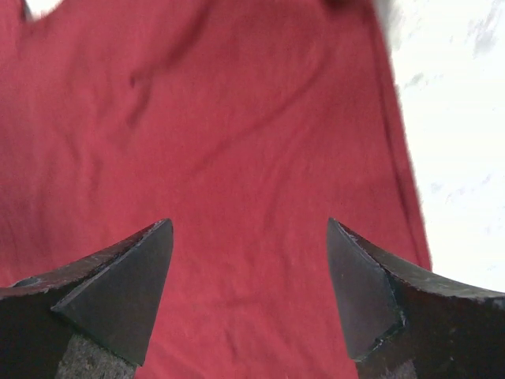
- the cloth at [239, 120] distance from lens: 280 millimeters
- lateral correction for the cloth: Left
